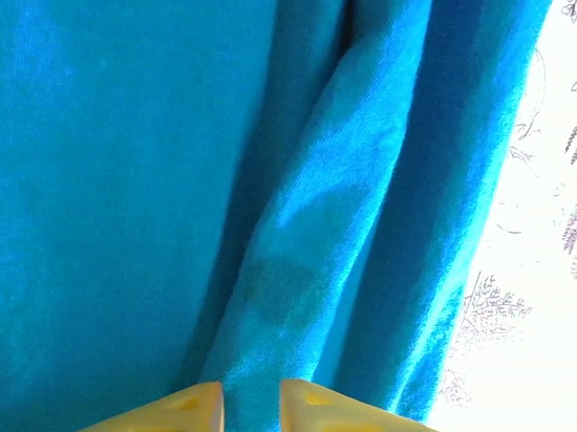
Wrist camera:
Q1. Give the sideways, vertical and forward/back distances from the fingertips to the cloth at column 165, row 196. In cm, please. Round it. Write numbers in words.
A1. left by two centimetres, up by four centimetres and forward by three centimetres

